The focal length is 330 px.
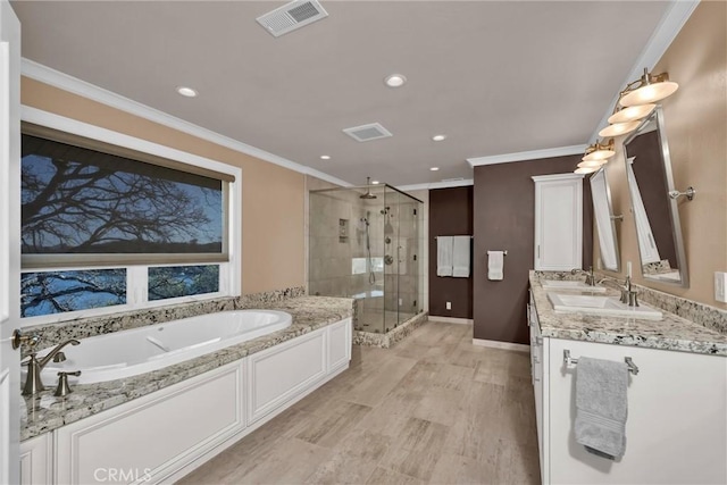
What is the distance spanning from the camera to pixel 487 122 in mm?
2961

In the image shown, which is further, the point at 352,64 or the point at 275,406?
the point at 275,406

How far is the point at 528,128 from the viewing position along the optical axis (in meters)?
3.13

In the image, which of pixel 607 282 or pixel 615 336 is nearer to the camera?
pixel 615 336

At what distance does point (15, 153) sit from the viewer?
3.41 ft

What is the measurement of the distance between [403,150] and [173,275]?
107 inches

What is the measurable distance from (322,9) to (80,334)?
2540mm

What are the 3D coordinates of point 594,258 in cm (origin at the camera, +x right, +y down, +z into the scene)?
(251, 17, 359)

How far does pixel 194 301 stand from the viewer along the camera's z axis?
3066 millimetres

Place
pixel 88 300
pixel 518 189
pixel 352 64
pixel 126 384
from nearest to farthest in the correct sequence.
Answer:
1. pixel 126 384
2. pixel 352 64
3. pixel 88 300
4. pixel 518 189

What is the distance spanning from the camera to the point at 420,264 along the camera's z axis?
596 centimetres

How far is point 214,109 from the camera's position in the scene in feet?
8.82

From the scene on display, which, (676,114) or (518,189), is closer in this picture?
(676,114)

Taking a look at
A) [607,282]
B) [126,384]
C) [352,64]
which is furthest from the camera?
[607,282]

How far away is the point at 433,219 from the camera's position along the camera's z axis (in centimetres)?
588

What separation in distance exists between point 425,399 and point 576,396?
1629 millimetres

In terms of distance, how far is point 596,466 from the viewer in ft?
4.70

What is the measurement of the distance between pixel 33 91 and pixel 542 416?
3469 millimetres

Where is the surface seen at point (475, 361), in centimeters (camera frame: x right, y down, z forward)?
(126, 135, 373)

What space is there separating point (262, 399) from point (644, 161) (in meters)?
2.90

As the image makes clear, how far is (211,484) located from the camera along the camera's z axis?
5.98ft

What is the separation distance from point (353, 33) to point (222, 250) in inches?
97.3

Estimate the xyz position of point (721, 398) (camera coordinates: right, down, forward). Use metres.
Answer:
(1.37, 0.59, 1.26)
